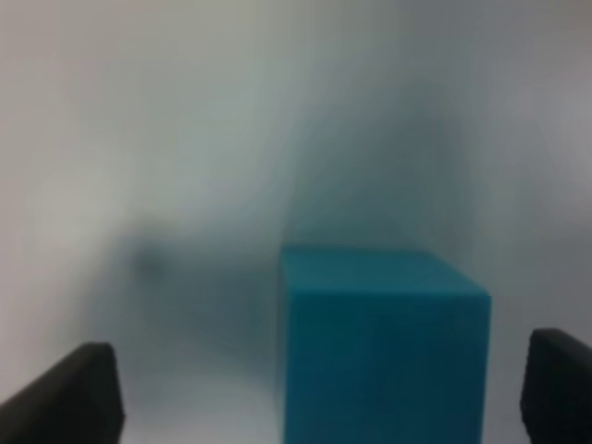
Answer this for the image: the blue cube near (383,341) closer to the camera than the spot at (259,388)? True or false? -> true
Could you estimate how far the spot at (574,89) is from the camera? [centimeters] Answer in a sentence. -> The distance between the lens and the spot at (574,89) is 14.7 cm.
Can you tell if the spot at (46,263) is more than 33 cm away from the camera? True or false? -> false
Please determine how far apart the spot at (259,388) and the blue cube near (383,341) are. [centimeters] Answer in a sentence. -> The vector from the spot at (259,388) to the blue cube near (383,341) has a length of 5.0 cm.
